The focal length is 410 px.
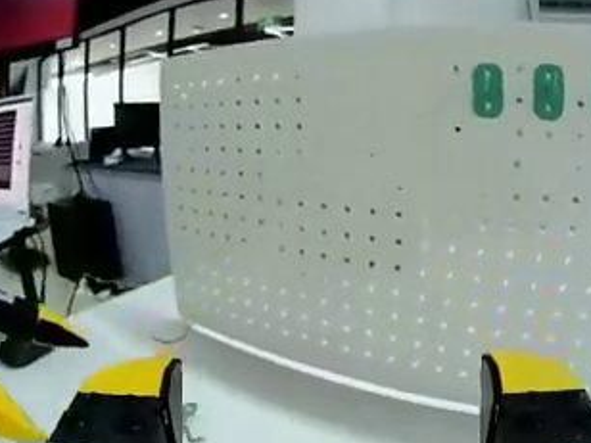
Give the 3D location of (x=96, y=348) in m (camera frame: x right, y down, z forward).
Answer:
(-0.273, 0.180, 0.494)

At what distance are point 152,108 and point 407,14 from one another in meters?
1.95

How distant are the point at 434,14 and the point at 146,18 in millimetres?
3743

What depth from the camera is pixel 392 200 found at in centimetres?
35.6

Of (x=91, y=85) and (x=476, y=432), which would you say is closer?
(x=476, y=432)

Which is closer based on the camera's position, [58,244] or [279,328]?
[279,328]

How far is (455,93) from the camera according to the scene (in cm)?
30.2

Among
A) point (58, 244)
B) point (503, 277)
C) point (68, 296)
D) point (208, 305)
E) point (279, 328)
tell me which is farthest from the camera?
point (58, 244)

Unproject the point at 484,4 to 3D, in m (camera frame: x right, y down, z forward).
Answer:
(1.238, -1.412, 2.186)

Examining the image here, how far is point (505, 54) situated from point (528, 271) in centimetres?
18.3

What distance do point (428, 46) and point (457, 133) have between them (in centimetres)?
7.8

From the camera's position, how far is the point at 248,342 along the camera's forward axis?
50.6 cm

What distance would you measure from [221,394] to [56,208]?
2590 millimetres

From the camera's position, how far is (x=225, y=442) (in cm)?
34.8

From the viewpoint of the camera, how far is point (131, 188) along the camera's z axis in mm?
2357

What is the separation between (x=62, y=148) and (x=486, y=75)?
17.902ft

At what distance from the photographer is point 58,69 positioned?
493.3 cm

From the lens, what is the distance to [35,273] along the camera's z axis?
2599 millimetres

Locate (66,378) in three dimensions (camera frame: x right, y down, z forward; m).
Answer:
(-0.282, 0.200, 0.416)

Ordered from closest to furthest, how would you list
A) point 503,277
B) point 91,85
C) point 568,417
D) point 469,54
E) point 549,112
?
point 568,417 < point 549,112 < point 469,54 < point 503,277 < point 91,85

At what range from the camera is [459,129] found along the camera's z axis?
31.0 centimetres

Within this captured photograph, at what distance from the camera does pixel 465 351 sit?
13.84 inches

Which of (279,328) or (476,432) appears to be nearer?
(476,432)
